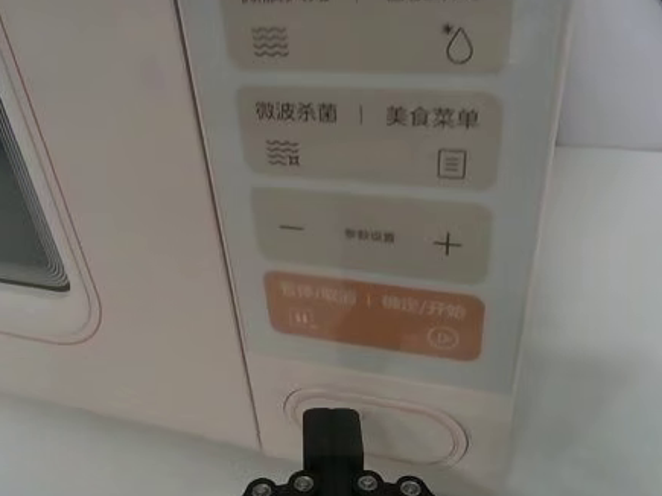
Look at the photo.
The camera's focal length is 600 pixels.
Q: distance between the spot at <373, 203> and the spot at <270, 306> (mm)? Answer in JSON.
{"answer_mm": 48}
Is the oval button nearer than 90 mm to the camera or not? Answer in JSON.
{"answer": false}
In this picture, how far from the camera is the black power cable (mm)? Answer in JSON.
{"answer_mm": null}
